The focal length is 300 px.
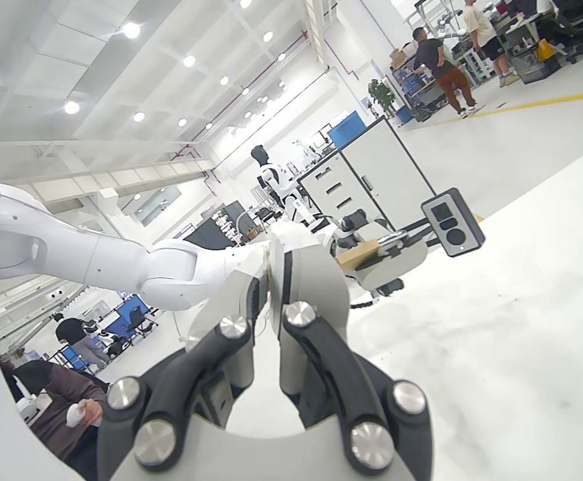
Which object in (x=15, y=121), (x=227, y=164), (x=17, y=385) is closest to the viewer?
(x=17, y=385)

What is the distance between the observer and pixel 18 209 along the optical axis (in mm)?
388

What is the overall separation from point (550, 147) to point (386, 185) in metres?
1.182

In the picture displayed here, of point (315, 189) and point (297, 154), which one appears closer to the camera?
point (315, 189)

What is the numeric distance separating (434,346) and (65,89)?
14.640ft

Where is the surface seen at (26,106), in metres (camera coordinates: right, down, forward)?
(-3.125, -1.608, 3.012)

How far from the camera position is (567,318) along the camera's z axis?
1.018 feet

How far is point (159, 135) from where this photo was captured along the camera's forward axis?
5.364 meters

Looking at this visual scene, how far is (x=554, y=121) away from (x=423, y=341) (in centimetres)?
313.0

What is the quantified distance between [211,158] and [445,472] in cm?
564.7

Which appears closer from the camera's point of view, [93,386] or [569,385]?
[569,385]

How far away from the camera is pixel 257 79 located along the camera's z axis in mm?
5592

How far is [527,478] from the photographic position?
8.68 inches

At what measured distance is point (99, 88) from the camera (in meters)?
3.616

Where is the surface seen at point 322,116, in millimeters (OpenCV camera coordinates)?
(613, -2290, 5495)

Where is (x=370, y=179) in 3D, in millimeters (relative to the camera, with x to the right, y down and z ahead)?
(611, -460, 2297)

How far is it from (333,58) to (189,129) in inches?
121.13

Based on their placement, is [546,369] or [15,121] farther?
[15,121]

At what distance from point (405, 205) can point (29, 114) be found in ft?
14.228

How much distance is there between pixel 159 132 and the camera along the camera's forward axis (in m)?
5.317

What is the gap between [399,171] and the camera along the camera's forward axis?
7.441ft

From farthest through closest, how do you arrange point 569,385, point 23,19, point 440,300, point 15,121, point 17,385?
point 15,121
point 23,19
point 17,385
point 440,300
point 569,385

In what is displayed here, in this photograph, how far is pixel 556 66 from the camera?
3.537 meters
